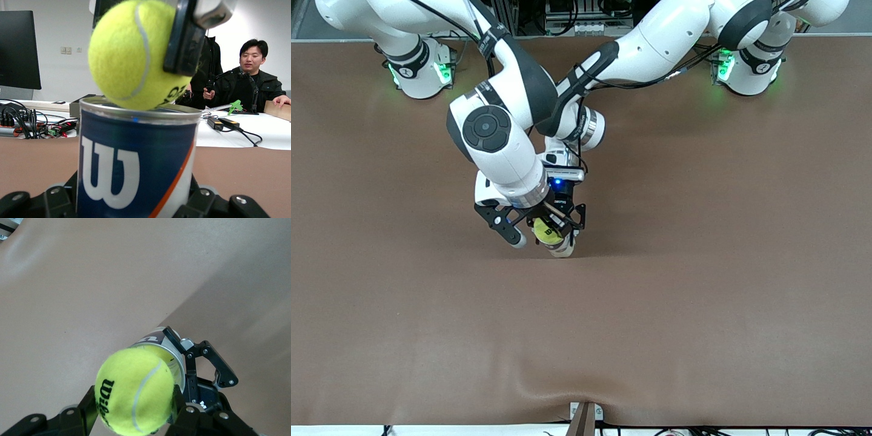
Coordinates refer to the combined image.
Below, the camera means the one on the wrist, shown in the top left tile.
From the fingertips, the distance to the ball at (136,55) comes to 4.9in.
